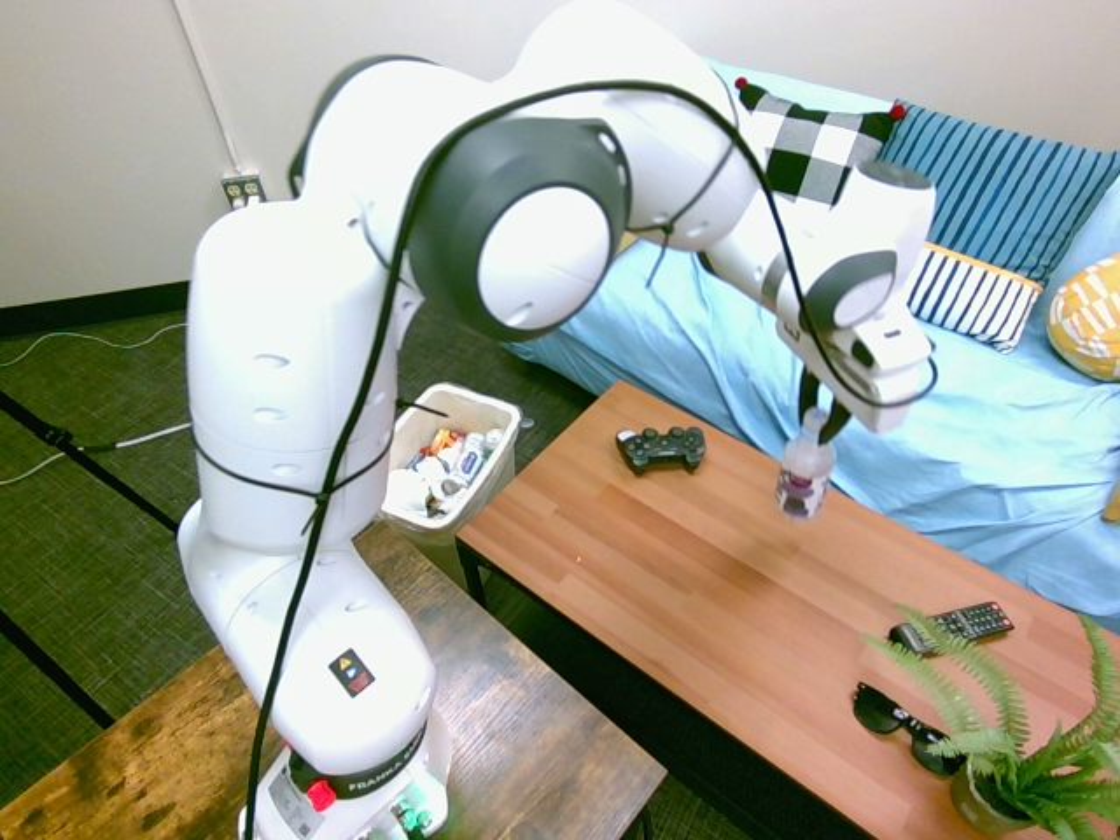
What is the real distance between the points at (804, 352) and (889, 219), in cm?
22.9
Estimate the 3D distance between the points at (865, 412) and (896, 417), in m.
0.032
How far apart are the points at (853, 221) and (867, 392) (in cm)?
20.1
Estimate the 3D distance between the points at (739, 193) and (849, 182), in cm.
25.8
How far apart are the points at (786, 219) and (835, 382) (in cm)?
22.3
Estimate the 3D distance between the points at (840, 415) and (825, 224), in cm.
26.7
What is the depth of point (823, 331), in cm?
62.0
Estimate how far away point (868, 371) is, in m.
0.689
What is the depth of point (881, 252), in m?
0.595
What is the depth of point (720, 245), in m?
0.653
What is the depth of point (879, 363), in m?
0.664
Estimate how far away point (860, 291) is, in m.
0.595
